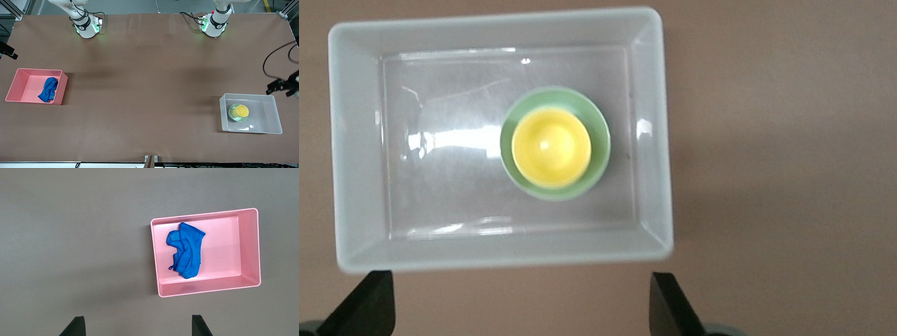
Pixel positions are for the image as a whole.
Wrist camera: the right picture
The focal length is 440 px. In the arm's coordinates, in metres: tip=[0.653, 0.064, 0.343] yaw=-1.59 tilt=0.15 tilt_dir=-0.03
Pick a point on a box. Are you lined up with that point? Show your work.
Box: at (355, 153)
Going straight down, the gripper lands at: (541, 205)
Offset right in the image: about -0.188 m
Offset up in the image: about 0.064 m
Image right, in the arm's axes = (cos(yaw), sin(yaw)) = (cos(-1.59), sin(-1.59)) = (-0.019, -1.000)
Image up, in the arm's axes = (-sin(yaw), cos(yaw)) = (1.000, -0.019)
Move = offset right * image right + offset up * image up = -0.188 * (-0.019, -1.000) + 0.064 * (1.000, -0.019) = (0.068, 0.187) m
Goal = tip + move = (0.653, 0.064) + (0.068, 0.187) = (0.721, 0.251) m
Length of the move = sqrt(0.068^2 + 0.187^2) = 0.199 m
Lined up (within 0.02 m)? 0.199 >= 0.02, so no
